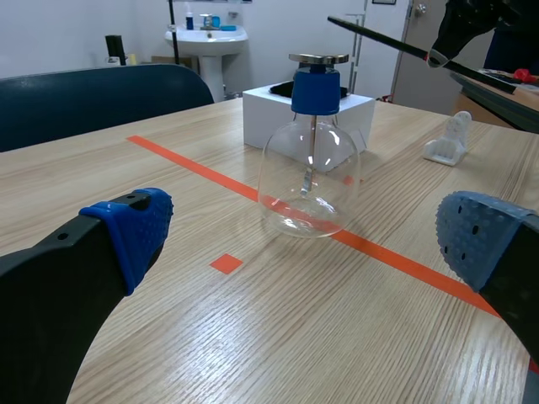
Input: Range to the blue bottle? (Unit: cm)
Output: 206.7
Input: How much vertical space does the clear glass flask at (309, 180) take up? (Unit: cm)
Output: 10.2
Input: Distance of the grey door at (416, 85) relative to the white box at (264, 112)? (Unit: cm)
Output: 243.5
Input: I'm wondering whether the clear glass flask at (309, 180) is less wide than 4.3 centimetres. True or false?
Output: False
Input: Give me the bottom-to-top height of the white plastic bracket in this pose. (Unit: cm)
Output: 6.1
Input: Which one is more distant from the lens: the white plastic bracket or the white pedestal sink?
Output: white pedestal sink
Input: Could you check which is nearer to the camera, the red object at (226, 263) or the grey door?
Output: red object
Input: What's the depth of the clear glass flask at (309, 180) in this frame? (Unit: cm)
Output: 26.6
